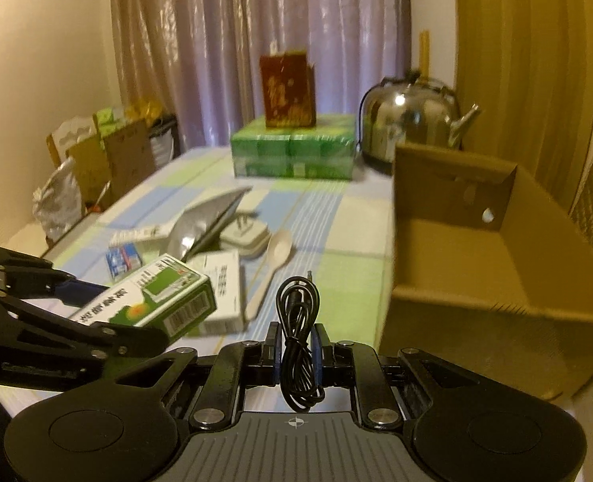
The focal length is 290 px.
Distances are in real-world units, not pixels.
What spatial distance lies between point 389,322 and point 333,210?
35.8 cm

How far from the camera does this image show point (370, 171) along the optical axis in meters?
0.656

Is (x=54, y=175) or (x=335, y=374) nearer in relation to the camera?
(x=335, y=374)

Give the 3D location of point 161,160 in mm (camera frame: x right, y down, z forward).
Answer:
(-765, -465, 1539)

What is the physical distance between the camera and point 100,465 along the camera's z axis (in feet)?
0.106

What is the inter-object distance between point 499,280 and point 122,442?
44.0cm

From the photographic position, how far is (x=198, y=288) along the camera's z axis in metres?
0.191

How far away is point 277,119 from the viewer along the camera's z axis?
0.623m

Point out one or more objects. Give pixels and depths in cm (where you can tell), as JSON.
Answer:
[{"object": "spoon", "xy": [271, 270], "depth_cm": 38.7}, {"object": "white medicine box", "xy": [223, 298]}, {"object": "coiled black cable", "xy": [298, 334]}]

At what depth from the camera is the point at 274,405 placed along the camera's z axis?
0.746 ft

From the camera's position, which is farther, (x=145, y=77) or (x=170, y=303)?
(x=145, y=77)

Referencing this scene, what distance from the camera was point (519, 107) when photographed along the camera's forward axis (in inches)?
22.79

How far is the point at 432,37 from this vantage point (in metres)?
0.768

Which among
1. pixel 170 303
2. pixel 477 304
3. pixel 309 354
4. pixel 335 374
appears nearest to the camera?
pixel 335 374

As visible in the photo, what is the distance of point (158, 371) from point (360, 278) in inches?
12.52

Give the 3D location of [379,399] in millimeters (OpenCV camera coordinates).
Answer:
(20, 36, 61)

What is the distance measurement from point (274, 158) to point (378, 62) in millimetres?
1095

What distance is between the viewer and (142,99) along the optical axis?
1.644 metres
